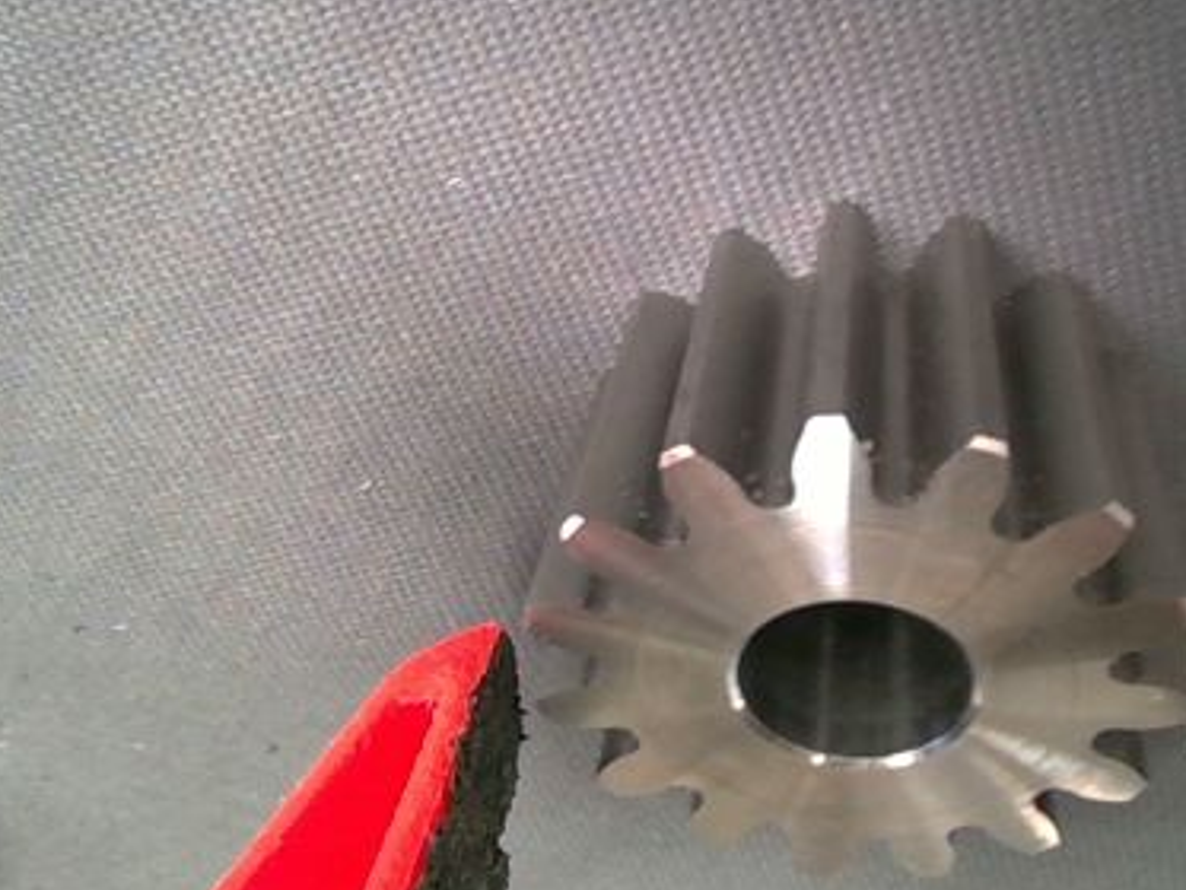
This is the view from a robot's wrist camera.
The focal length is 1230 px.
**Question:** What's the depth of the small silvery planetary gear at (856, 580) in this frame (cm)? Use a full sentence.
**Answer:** The estimated depth of the small silvery planetary gear at (856, 580) from the camera is 8.2 centimeters.

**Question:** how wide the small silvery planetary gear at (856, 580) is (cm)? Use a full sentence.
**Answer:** To fit around the small silvery planetary gear at (856, 580), the fingers should spread 4.3 centimeters.

